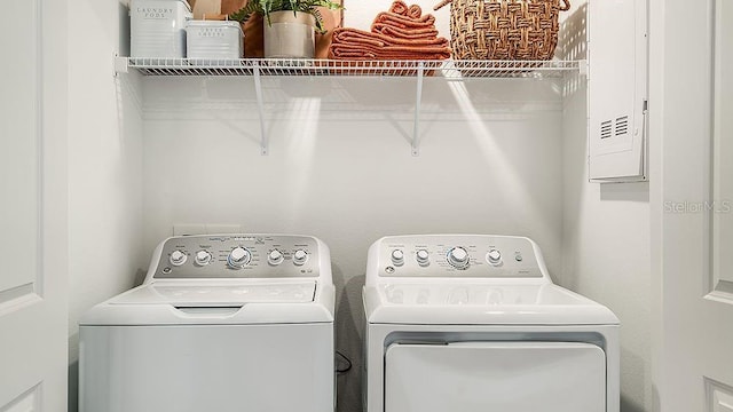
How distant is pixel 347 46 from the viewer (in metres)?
1.83

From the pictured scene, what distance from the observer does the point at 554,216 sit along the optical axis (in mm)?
2104

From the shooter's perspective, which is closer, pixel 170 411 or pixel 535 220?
pixel 170 411

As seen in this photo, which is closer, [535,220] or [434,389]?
[434,389]

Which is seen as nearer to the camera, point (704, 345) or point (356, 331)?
point (704, 345)

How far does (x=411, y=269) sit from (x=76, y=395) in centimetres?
103

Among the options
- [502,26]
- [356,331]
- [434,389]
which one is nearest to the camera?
[434,389]

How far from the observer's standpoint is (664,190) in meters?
1.13

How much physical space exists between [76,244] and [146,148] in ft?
1.98

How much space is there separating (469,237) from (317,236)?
57 centimetres

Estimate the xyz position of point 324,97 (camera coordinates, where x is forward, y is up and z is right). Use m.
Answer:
(2.07, 0.40, -0.16)

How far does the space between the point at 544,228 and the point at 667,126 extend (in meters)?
1.01

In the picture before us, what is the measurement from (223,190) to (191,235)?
20cm

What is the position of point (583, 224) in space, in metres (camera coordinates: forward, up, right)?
(1.90, -0.06, 0.74)

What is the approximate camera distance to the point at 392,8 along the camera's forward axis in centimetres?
189

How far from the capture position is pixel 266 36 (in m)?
1.85

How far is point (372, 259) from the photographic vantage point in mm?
1814

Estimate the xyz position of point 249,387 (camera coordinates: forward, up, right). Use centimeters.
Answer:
(133, -43, -28)

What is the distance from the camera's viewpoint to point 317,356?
1338 mm

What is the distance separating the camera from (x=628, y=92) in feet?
4.97

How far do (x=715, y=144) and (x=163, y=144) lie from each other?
173 centimetres

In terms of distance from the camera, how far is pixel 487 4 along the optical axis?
1742mm

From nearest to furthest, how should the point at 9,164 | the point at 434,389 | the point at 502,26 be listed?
the point at 9,164
the point at 434,389
the point at 502,26
